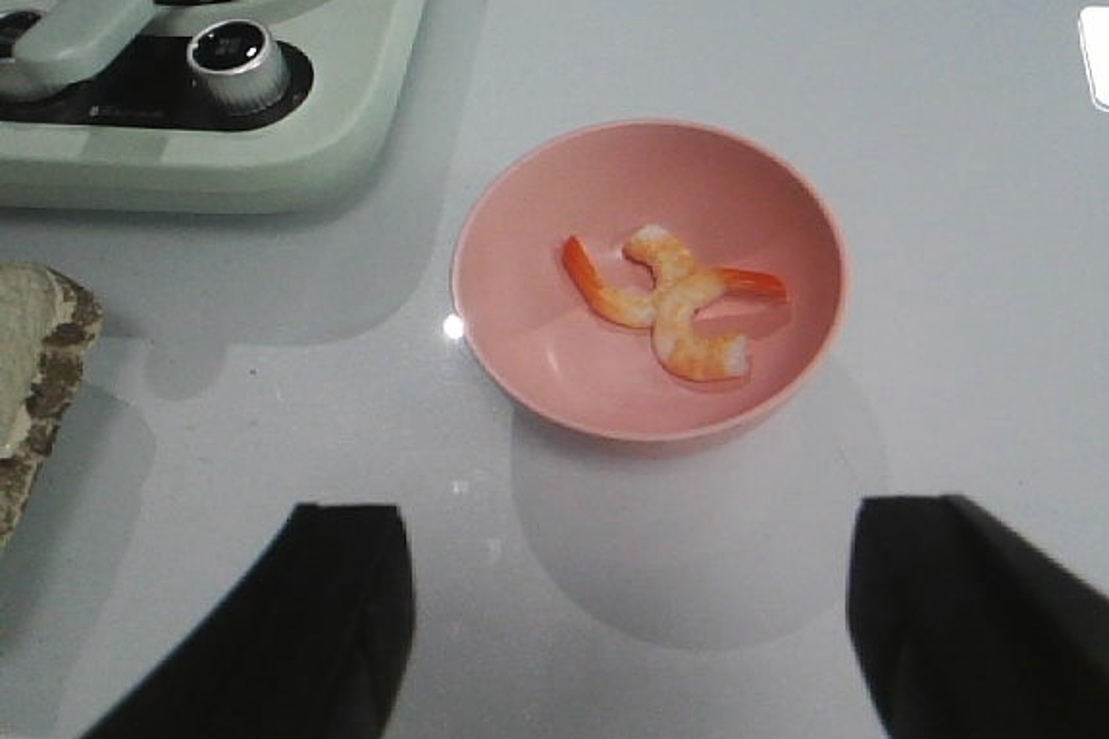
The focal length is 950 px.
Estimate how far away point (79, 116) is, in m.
0.367
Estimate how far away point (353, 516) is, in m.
0.106
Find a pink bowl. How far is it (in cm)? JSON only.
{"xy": [588, 374], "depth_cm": 35.7}
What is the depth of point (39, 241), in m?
0.411
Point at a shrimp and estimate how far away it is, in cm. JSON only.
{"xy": [696, 356], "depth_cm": 35.0}
